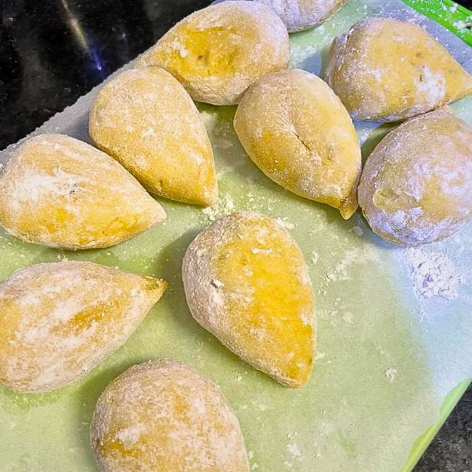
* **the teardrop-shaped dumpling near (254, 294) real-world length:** 9.0 centimeters.
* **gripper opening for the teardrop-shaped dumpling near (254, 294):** 5.8 centimeters.
